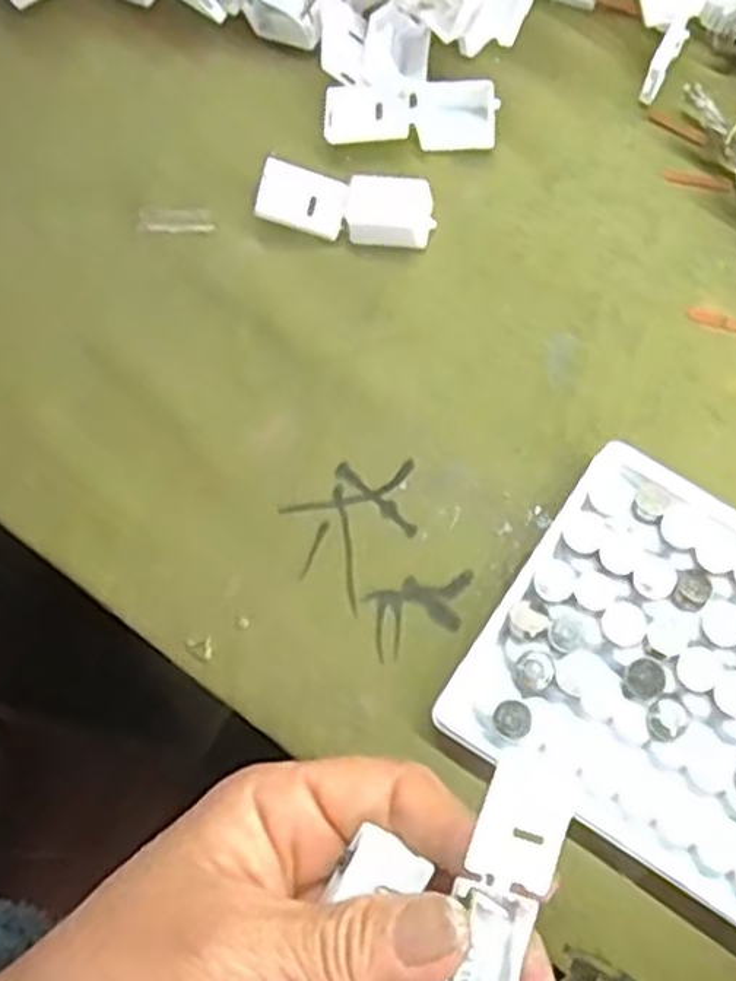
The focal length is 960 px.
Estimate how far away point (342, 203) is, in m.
0.299
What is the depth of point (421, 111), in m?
0.312
